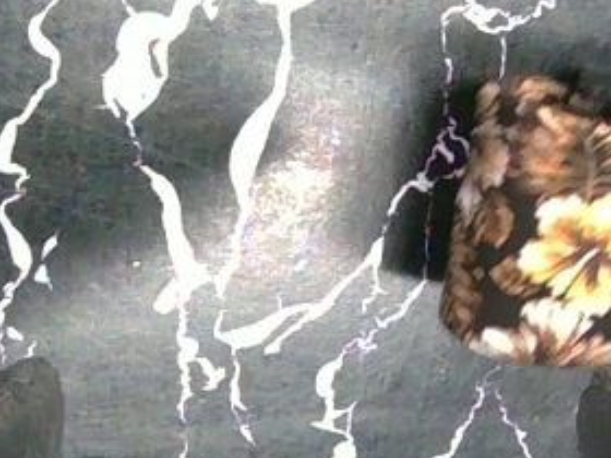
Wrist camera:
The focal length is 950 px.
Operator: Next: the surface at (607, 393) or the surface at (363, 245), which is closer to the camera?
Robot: surface at (607, 393)
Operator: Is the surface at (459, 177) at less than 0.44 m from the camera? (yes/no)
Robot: yes
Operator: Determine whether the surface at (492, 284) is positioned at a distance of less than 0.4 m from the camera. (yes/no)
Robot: yes
